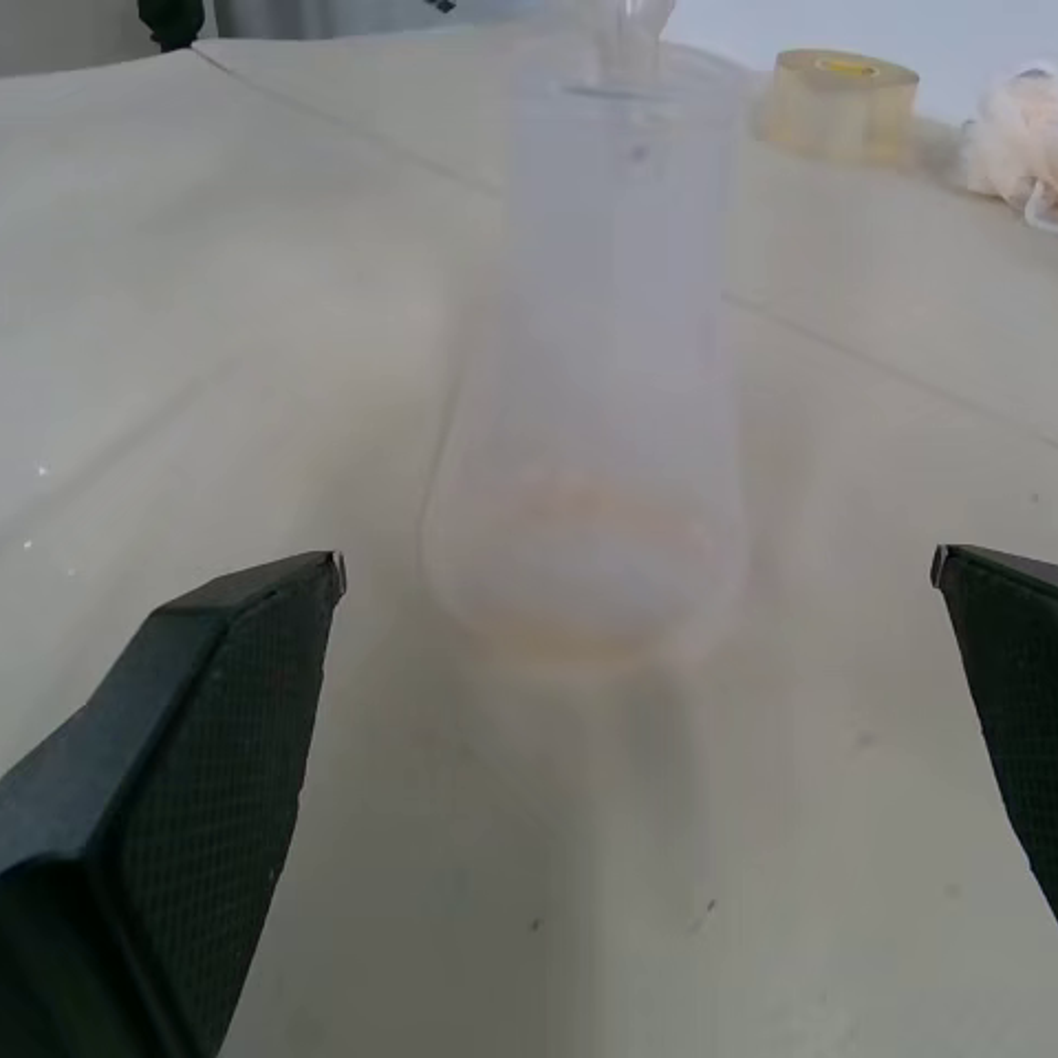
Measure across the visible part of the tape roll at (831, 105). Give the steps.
Actual size ≈ 9.7 cm
Edges: (769, 95), (910, 118)
Apparent size = √((910 - 769)² + (118 - 95)²) = 143 px
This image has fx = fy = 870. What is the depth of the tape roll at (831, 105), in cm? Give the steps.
Depth = focal length × actual size / apparent size = 870 × 9.7 / 143 = 59.0 cm
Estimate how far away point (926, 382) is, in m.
0.357
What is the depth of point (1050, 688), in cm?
7.9
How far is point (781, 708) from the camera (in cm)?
21.7
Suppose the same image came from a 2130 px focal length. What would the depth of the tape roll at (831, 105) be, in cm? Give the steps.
Depth = focal length × actual size / apparent size = 2130 × 9.7 / 143 = 144.5 cm
